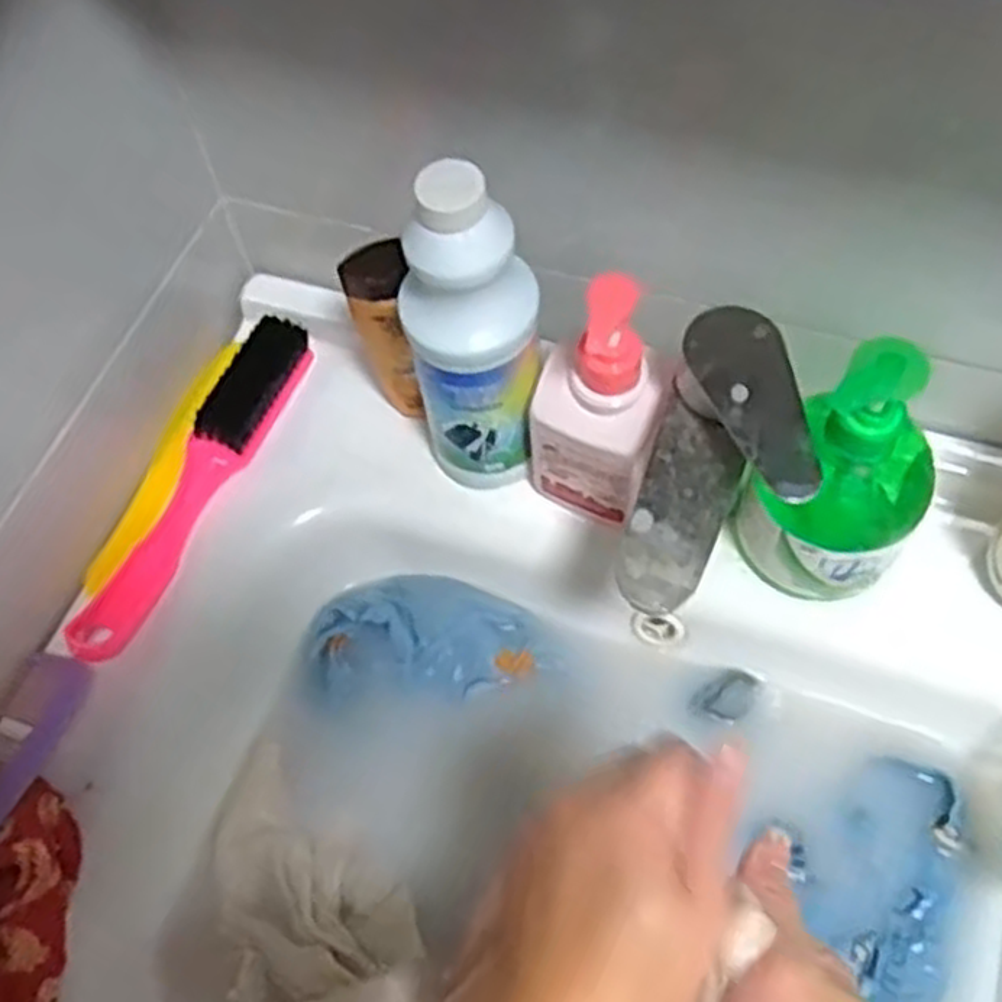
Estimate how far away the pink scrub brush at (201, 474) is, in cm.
57.4
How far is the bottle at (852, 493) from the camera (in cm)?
47.2
